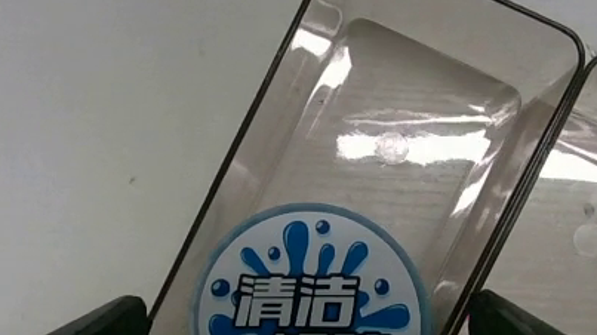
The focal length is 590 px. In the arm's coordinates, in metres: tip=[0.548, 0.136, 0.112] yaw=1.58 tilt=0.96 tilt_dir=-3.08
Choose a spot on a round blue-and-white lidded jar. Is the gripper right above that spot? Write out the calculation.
Round blue-and-white lidded jar: at (311, 320)
Going straight down, the gripper lands at: (307, 305)
Error right in the image ≈ 0.001 m
Error up in the image ≈ -0.004 m
Image right, in the arm's axes = (cos(yaw), sin(yaw)) = (cos(1.58), sin(1.58)) = (-0.009, 1.000)
Image up, in the arm's axes = (-sin(yaw), cos(yaw)) = (-1.000, -0.009)
Move = error right · image right + error up · image up = 0.001 · (-0.009, 1.000) + (-0.004) · (-1.000, -0.009) = (0.004, 0.001) m
Goal = tip + move = (0.548, 0.136) + (0.004, 0.001) = (0.552, 0.137) m
Length of the move = √(0.004² + 0.001²) = 0.004 m
Lined up (within 0.02 m)? 0.004 < 0.02, so yes
